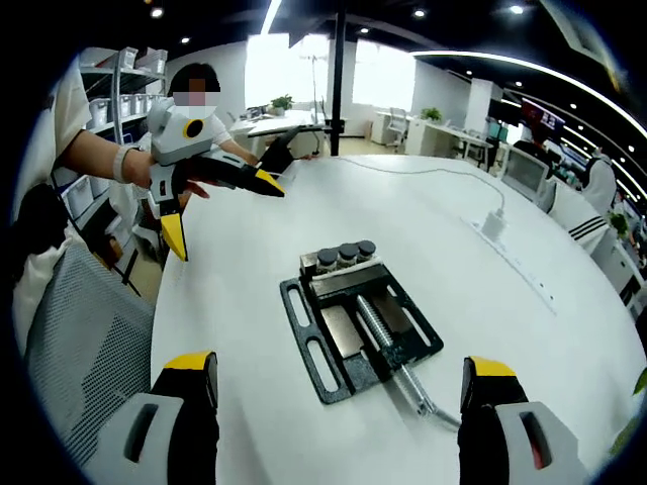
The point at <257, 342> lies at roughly 7.8 in from the camera.
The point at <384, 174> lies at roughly 22.7 in from the camera.
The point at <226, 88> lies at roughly 104.5 in from the camera.
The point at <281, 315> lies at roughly 8.8 in from the camera.
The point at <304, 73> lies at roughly 112.2 in from the camera.
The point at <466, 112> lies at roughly 154.5 in from the camera.
